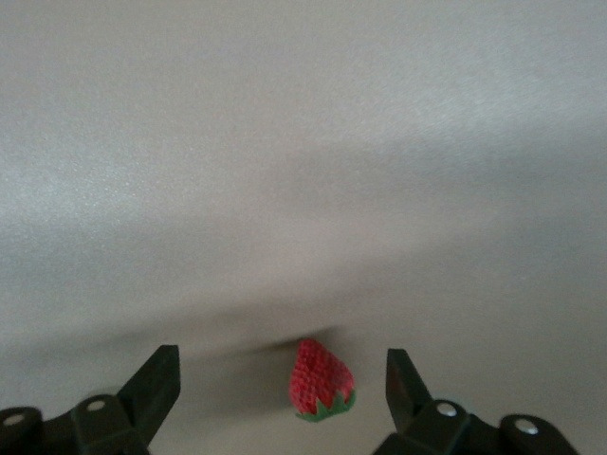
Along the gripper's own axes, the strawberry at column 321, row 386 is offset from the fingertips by 1.7 cm right, 0.7 cm down and 0.0 cm forward.
